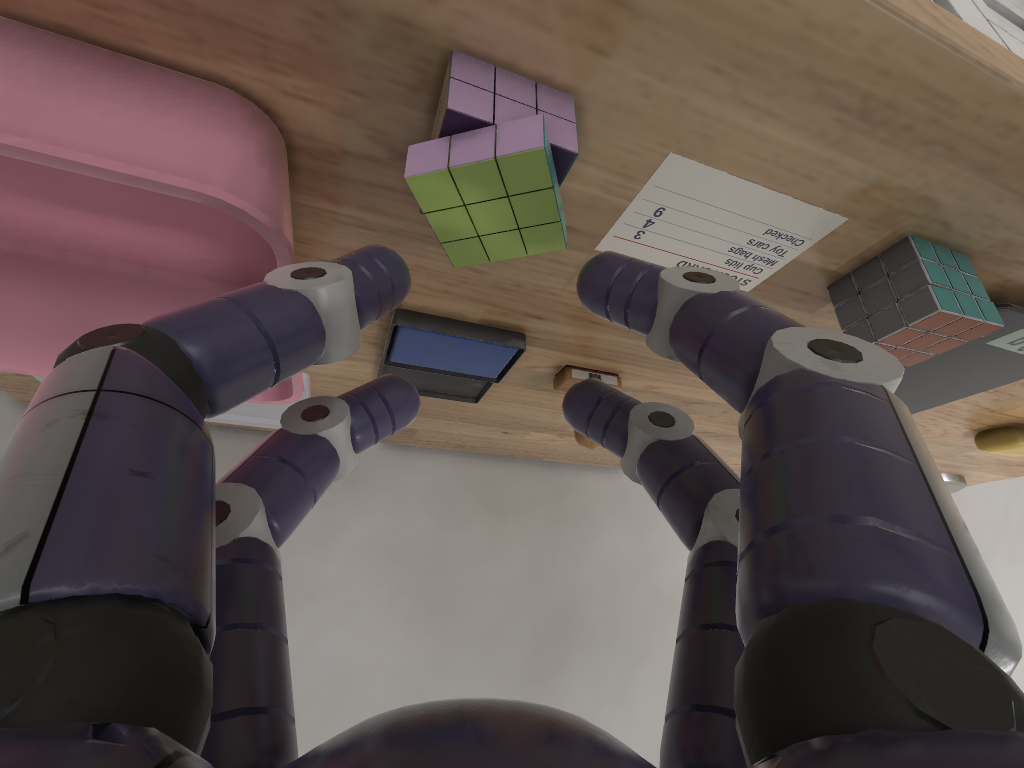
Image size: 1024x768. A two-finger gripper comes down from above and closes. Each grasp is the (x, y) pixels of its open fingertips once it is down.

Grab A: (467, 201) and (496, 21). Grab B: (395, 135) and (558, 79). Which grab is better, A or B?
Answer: B

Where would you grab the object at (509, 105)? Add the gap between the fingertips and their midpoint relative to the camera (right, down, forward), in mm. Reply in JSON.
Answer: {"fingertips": [[390, 151], [593, 158]], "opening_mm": 90, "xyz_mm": [-9, -102, 206]}

